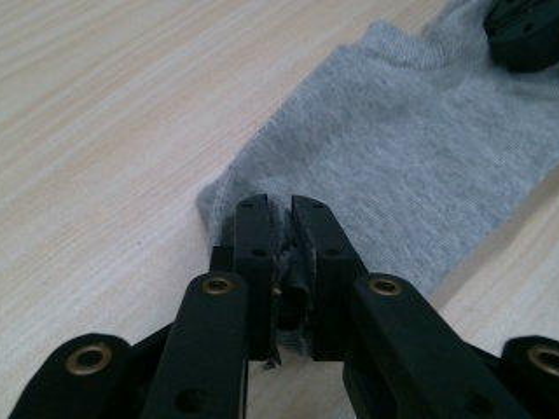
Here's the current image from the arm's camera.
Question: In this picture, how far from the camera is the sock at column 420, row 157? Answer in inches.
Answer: 5.1 inches

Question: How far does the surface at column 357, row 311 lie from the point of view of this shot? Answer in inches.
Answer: 2.7 inches

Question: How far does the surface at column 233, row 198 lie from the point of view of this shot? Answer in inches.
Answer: 4.5 inches

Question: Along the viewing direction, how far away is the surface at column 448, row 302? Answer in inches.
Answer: 4.6 inches

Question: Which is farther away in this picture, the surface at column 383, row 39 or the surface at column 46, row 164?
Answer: the surface at column 383, row 39

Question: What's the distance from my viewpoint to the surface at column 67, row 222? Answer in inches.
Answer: 5.1 inches

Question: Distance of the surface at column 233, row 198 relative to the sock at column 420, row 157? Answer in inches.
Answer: 2.5 inches

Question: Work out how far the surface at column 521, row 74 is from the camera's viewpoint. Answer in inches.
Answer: 6.2 inches

